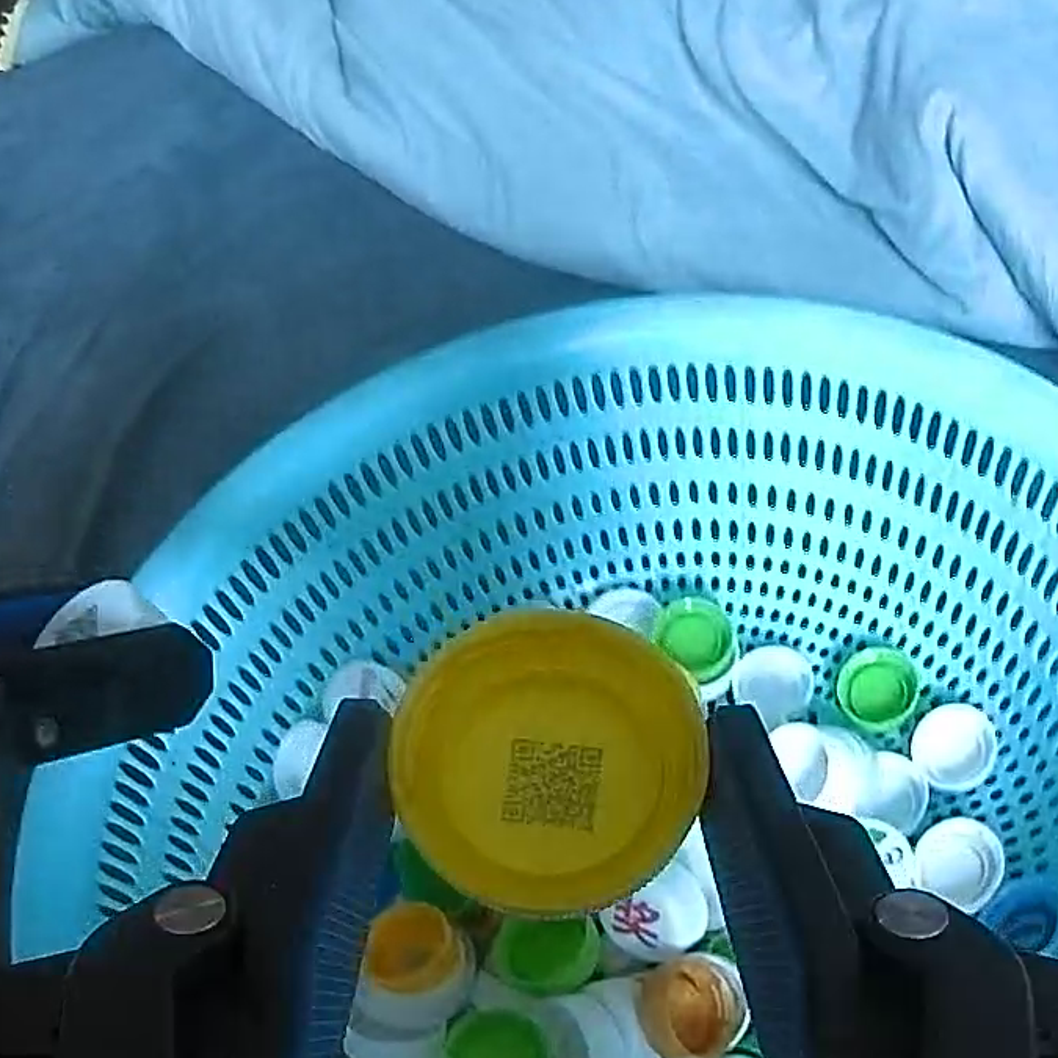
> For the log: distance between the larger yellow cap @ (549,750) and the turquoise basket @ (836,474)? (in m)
The distance of the larger yellow cap @ (549,750) from the turquoise basket @ (836,474) is about 0.248 m.
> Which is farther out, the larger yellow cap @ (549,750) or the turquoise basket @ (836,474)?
Between the larger yellow cap @ (549,750) and the turquoise basket @ (836,474), the one lying at greater depth is the turquoise basket.
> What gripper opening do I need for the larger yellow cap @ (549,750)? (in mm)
The span of the larger yellow cap @ (549,750) from edge to edge is 39 mm.
